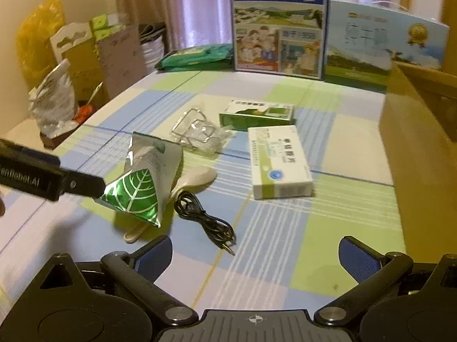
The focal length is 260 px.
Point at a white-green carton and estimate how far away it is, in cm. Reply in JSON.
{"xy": [278, 162], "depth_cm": 32.9}
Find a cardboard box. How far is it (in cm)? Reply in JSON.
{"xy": [444, 194], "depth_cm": 18.0}
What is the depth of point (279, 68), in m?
0.596
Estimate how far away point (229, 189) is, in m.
0.330
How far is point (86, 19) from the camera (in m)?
1.371
